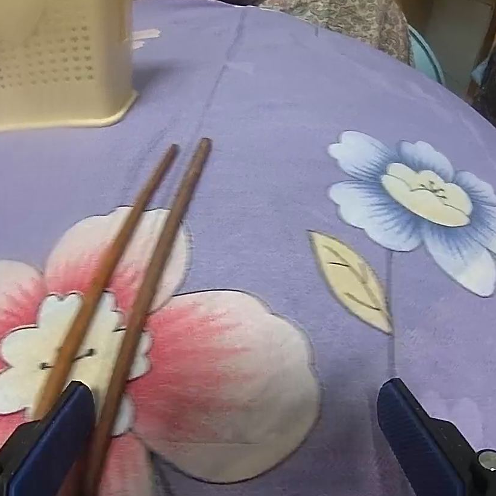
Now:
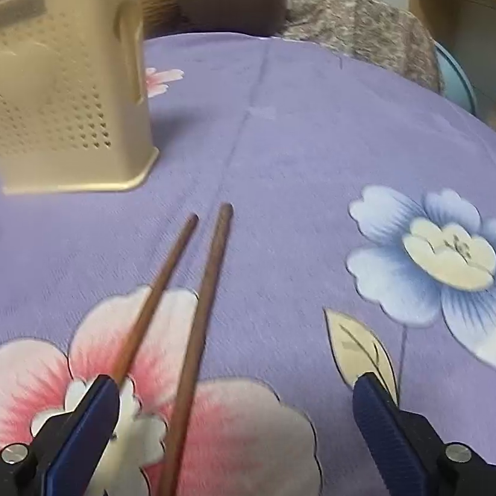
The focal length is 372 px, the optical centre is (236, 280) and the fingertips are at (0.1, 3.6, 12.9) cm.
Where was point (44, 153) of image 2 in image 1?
[23, 88]
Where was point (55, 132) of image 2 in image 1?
[38, 66]
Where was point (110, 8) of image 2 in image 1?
out of view
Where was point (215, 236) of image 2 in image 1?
[195, 164]
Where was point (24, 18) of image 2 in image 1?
out of view
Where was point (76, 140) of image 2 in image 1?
[59, 74]
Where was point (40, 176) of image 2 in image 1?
[17, 112]
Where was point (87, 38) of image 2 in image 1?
out of view
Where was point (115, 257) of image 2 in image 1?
[94, 183]
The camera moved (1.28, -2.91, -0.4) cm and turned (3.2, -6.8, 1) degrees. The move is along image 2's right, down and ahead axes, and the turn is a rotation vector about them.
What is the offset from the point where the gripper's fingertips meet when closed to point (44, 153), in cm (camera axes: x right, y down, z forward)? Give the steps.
In image 1: (23, 88)
Lens distortion: too large to triangulate
Estimated depth ≈ 23.4 cm
Right of the camera ≈ -14.0 cm
Down from the camera ≈ -9.3 cm
From the fingertips = (right, down, depth) − fingertips = (-14.0, -9.3, 23.4) − (0.1, 3.6, 12.9) = (-14.1, -12.9, 10.5) cm
Between the fingers? no
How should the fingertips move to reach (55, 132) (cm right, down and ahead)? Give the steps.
In image 1: (38, 66)
Lens distortion: too large to triangulate
Estimated depth ≈ 22.0 cm
Right of the camera ≈ -12.5 cm
Down from the camera ≈ -10.2 cm
From the fingertips = (right, down, depth) − fingertips = (-12.5, -10.2, 22.0) − (0.1, 3.6, 12.9) = (-12.6, -13.8, 9.1) cm
Between the fingers? no
